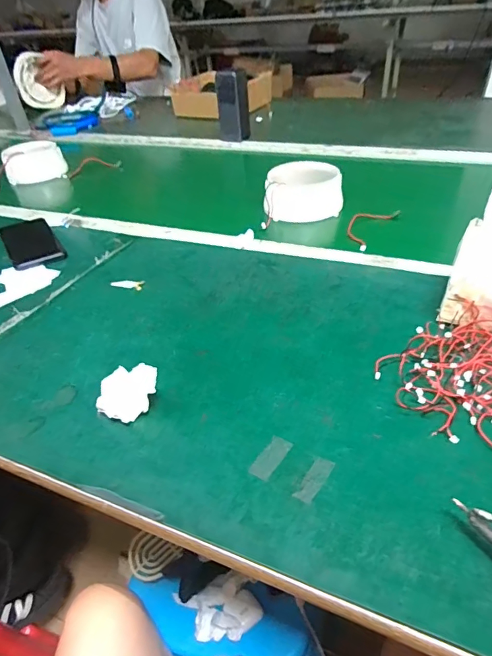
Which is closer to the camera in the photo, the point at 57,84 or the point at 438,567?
the point at 438,567

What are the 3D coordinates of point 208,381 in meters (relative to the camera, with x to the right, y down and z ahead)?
(-0.036, 0.054, 0.403)

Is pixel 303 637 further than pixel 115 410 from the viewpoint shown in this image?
Yes

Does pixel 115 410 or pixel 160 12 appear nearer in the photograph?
pixel 115 410

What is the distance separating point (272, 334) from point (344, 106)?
3.218 ft

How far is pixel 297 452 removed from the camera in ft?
1.065

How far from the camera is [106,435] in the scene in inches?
14.09

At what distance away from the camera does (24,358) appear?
1.504 feet

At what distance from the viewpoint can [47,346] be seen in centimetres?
47.3

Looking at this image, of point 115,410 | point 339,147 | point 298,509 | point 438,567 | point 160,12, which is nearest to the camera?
point 438,567

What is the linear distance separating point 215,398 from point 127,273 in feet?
0.940

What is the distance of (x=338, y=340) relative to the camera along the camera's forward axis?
1.449 feet

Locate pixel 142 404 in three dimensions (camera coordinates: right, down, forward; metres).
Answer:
(-0.090, 0.070, 0.366)

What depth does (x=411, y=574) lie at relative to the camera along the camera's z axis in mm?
240

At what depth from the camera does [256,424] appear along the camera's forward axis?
1.162 ft

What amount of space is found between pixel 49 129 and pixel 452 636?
1.461 metres

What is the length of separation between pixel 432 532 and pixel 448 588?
3.6 cm

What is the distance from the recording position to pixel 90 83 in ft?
5.876

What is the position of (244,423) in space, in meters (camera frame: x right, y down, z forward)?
(-0.001, 0.085, 0.357)

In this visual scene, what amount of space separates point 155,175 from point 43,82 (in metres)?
0.429

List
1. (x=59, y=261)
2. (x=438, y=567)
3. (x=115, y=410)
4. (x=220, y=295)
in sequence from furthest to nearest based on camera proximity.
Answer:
(x=59, y=261), (x=220, y=295), (x=115, y=410), (x=438, y=567)

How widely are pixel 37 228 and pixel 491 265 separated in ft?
2.182

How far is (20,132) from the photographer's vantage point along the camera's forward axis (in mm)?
1280
